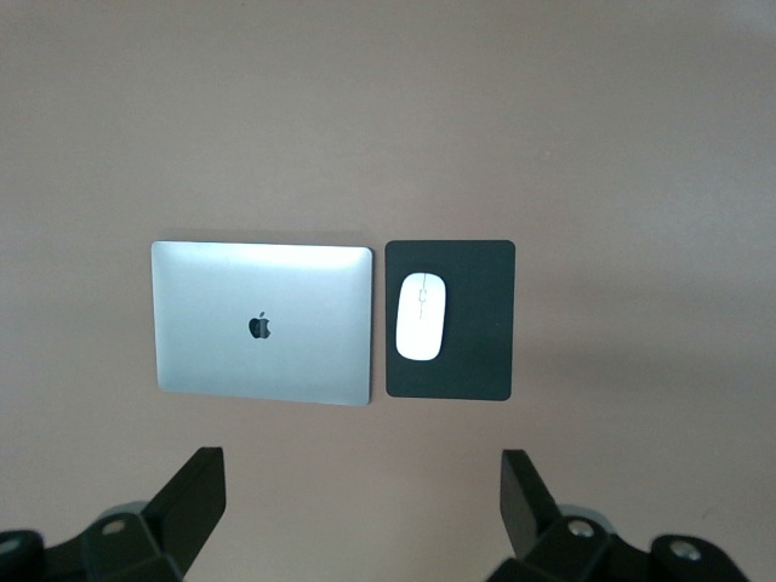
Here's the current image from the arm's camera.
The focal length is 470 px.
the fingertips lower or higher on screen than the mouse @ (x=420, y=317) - Lower
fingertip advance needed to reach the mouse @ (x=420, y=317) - 44 centimetres
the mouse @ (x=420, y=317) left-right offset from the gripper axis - Right 5 centimetres
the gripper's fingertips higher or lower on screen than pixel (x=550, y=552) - Higher
